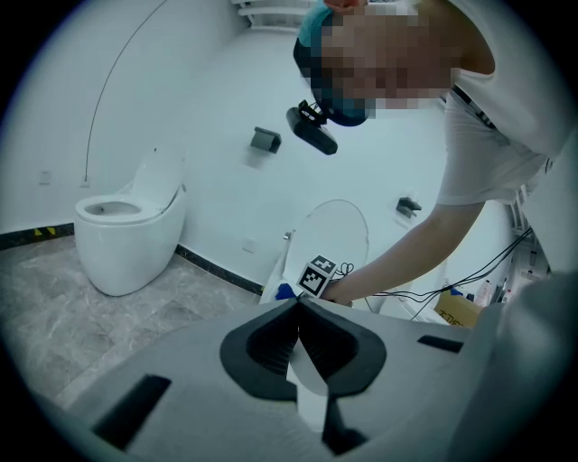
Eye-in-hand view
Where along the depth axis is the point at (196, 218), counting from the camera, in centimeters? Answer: 93.6cm.
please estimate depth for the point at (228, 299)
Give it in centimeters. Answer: 82.1cm.
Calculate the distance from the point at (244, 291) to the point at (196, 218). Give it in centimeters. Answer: 68.0cm.
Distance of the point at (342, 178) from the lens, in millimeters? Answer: 875mm.
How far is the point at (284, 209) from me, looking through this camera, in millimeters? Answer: 906mm.
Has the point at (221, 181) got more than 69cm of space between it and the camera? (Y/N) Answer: Y.
